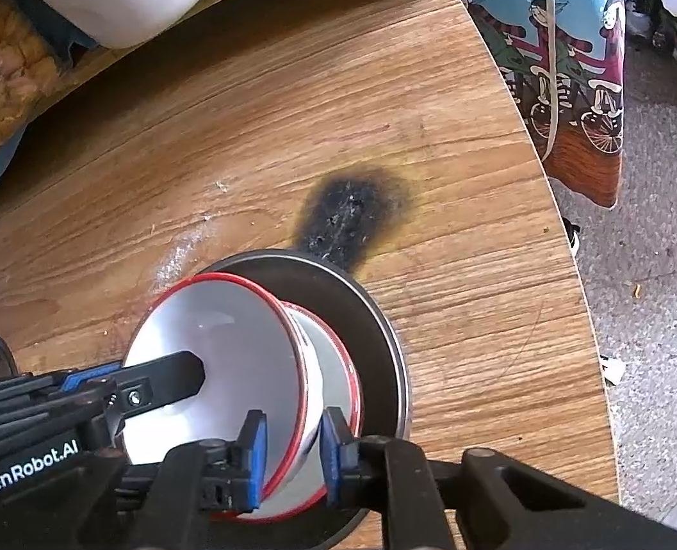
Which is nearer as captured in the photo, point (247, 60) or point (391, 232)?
point (391, 232)

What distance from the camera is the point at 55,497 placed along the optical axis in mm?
65

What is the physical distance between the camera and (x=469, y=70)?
0.25 metres

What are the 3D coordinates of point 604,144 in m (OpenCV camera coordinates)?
(0.363, -0.180, 0.553)

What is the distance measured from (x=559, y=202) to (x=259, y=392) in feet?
3.14

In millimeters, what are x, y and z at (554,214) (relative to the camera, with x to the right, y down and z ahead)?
(100, -29, 202)

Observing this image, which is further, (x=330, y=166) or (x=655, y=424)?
(x=655, y=424)

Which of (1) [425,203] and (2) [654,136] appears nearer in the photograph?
(1) [425,203]

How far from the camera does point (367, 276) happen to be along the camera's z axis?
0.745 ft

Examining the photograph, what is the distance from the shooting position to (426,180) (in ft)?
0.77

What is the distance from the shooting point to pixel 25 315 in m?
0.33

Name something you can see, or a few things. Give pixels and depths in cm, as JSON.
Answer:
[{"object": "steel bowl", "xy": [382, 337], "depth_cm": 15.9}]

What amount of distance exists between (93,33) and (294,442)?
0.936 ft

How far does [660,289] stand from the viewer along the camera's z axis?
2.611 ft

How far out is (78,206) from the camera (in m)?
0.34

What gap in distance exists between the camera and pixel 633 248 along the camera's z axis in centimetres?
84.3

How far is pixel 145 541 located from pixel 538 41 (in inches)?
20.94

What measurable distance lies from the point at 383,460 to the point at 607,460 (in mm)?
123
